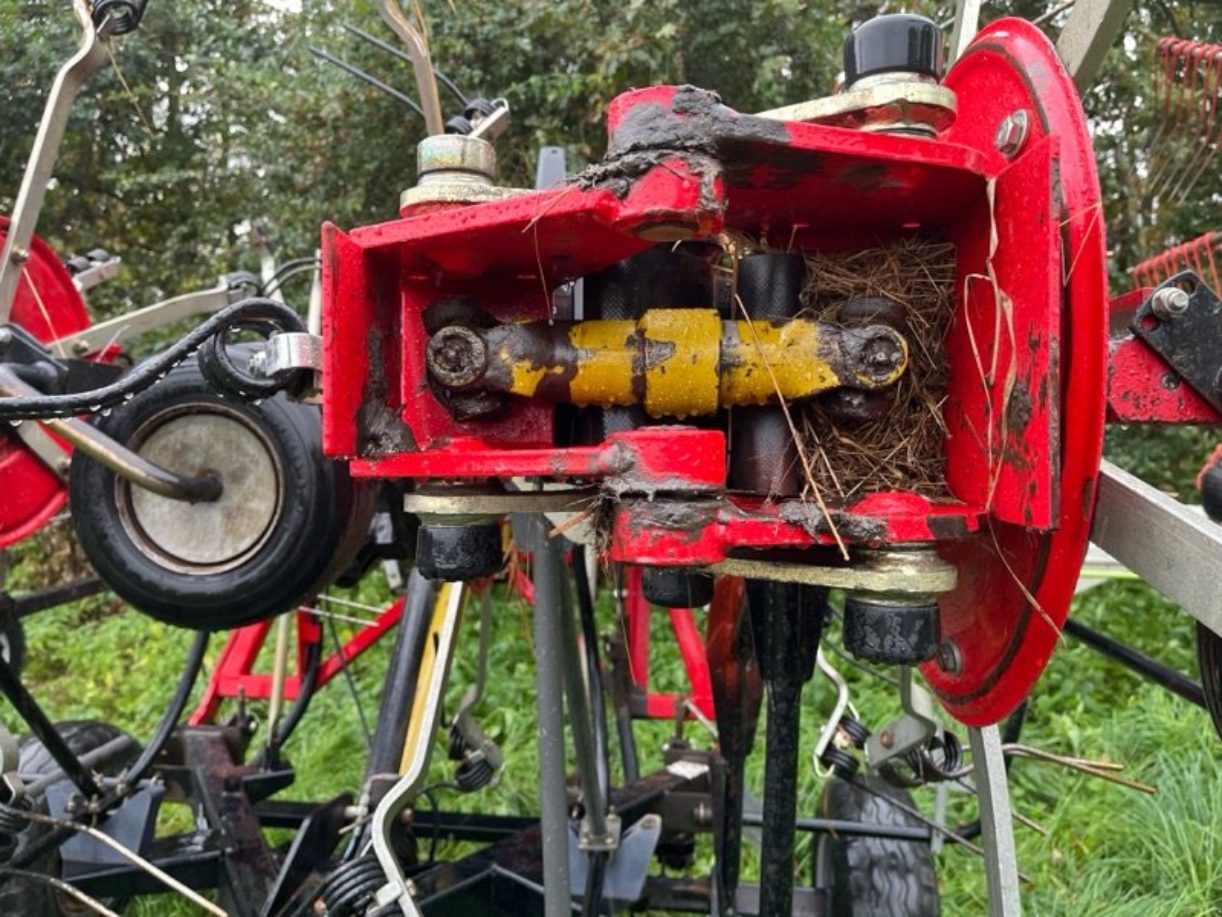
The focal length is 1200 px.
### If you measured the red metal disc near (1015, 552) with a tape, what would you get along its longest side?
Around 34.6 centimetres long.

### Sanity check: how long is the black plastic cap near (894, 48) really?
I'd put the black plastic cap near (894, 48) at 5.0 centimetres.

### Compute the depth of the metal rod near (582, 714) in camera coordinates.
98.7 centimetres, roughly.

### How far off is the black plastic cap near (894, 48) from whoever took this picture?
It's roughly 62.3 centimetres from the lens.

